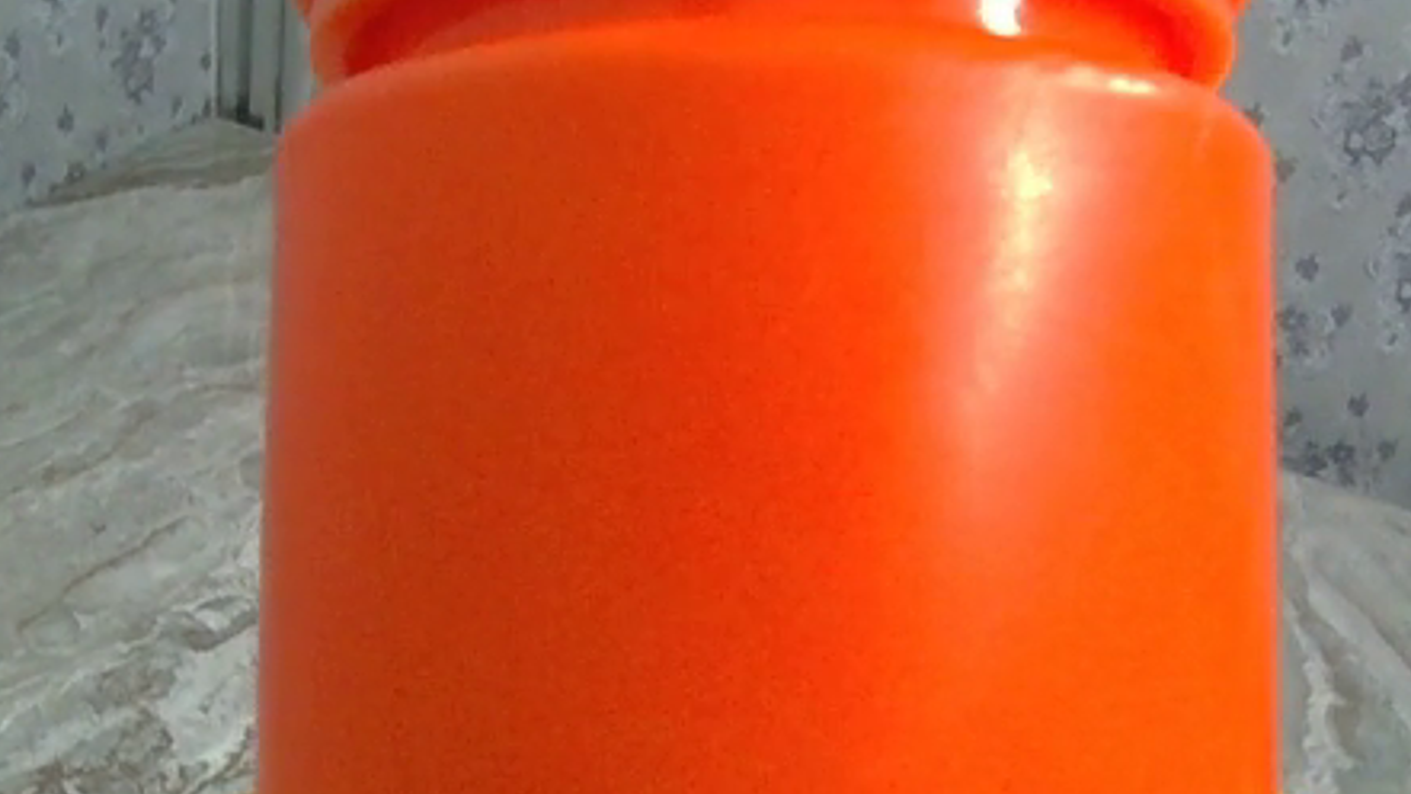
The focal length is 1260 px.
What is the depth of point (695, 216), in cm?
4.6
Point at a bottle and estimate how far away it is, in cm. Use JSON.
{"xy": [766, 533], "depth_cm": 4.6}
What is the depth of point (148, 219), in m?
0.582
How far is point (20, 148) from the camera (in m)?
0.585
